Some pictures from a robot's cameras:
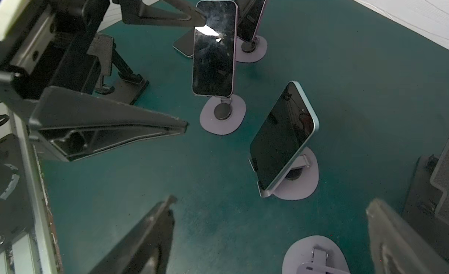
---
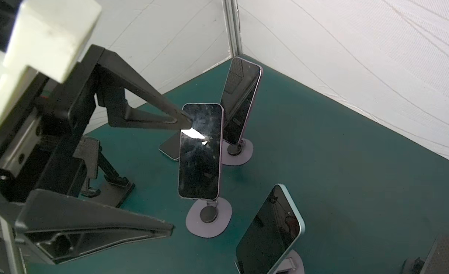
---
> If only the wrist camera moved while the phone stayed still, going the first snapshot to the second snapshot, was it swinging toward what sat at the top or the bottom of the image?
the top
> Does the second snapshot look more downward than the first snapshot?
no
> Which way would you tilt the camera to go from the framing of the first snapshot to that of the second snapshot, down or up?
up
